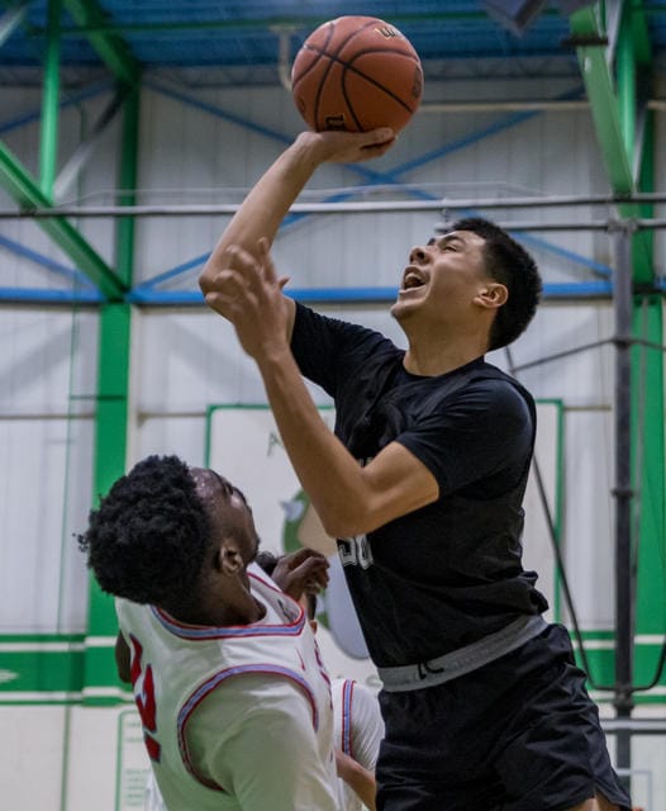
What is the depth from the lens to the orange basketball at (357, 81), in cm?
352.5
